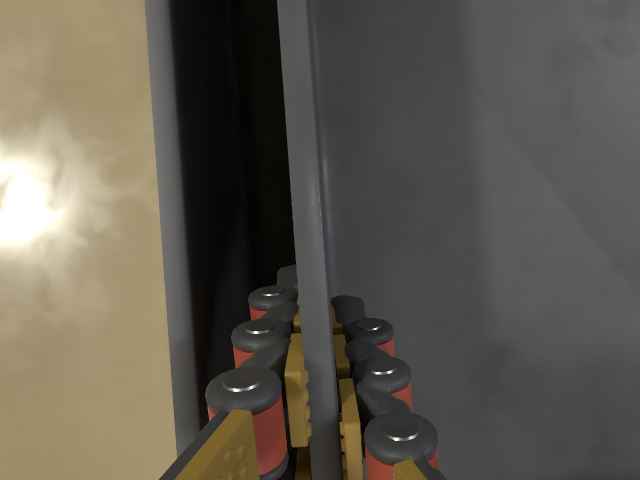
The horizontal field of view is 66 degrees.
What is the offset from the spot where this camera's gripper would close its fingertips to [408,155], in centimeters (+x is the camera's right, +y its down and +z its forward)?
(4.2, -7.5, 7.6)

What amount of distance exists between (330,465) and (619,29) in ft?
0.847

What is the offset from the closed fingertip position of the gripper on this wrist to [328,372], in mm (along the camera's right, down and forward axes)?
(0, -4, -55)

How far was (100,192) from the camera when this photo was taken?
262mm

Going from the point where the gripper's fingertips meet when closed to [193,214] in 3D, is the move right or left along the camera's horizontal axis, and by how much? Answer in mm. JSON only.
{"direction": "left", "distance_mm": 39}

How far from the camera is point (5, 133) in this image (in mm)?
260

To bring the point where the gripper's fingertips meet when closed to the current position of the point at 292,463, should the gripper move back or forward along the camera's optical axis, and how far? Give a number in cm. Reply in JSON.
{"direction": "back", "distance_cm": 4.7}

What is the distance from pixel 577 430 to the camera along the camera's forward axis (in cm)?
24.5

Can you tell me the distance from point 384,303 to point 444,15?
0.474ft

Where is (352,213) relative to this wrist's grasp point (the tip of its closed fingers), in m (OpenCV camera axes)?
(0.014, -0.047, 0.074)

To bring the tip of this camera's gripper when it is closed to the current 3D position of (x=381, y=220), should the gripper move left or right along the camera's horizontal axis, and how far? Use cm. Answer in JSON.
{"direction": "right", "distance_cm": 2.8}

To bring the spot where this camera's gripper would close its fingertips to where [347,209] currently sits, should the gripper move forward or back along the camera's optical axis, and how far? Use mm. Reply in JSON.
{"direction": "forward", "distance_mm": 74}

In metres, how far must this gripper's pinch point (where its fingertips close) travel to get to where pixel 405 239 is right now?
0.092

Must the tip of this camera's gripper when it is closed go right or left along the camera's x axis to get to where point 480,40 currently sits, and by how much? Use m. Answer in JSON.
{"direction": "right", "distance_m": 0.078}

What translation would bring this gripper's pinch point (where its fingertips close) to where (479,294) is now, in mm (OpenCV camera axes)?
(77, -7, 77)

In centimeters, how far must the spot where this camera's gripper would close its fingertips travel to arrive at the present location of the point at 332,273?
7.4

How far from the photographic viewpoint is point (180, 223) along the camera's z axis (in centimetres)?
13.7

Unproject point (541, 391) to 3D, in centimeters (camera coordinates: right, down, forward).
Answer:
(10.9, 7.4, 24.4)

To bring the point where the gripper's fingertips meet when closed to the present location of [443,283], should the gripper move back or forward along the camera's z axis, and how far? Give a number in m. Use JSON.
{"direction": "forward", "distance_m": 0.076}

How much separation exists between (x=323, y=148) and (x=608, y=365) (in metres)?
0.177
